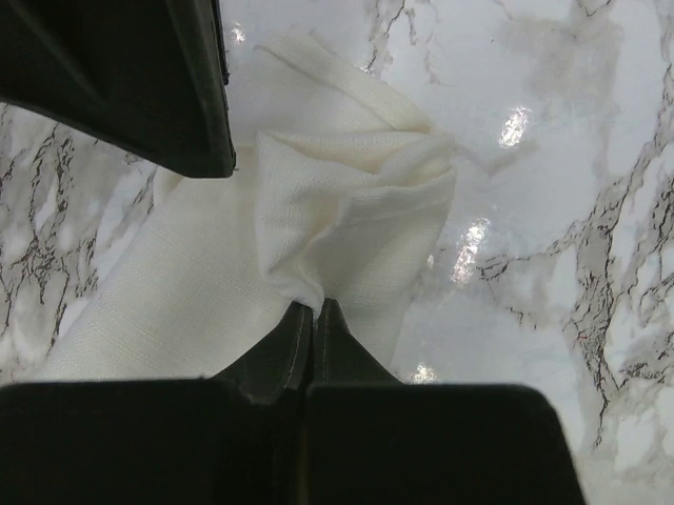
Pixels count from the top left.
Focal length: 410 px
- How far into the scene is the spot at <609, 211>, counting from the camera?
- Somewhere near 166 millimetres.
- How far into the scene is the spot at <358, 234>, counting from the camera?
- Somewhere near 130 millimetres.
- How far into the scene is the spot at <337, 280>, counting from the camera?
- Somewhere near 137 millimetres.
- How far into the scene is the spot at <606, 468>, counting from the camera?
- Somewhere near 160 millimetres.
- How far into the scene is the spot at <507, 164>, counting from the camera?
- Somewhere near 167 millimetres.
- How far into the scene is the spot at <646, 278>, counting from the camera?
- Somewhere near 165 millimetres.
